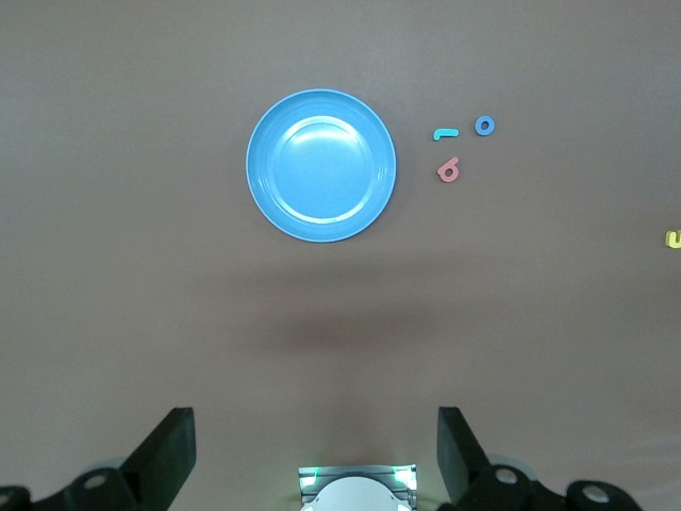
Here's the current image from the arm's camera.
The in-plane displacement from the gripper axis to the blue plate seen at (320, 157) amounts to 2 centimeters left and 17 centimeters up.
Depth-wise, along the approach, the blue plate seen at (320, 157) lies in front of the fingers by 41 centimeters.
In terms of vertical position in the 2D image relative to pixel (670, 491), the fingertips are further up.
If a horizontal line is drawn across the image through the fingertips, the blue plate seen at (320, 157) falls above it.
